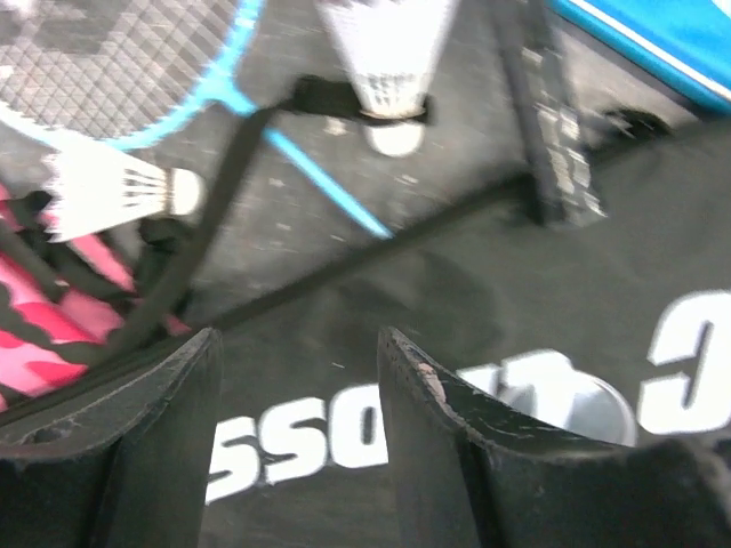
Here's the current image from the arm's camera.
Prompt: If an object sitting exactly at the photo's centre swapped places with the white feather shuttlecock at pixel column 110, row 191, which way would the white feather shuttlecock move, right or left?
Response: Right.

Prompt: If something struck the black racket handle on its right as seen in the photo, would the black racket handle move toward the middle or the edge of the frame?
Response: The middle.

Prompt: If the white feather shuttlecock were slid sideways to the nearer side edge of the photo, which edge would it reach, right or left?
Response: Left.

Prompt: If the black racket handle slid a bit rightward in the camera's view, would the room between it and the gripper become larger or smaller?
Response: Larger.

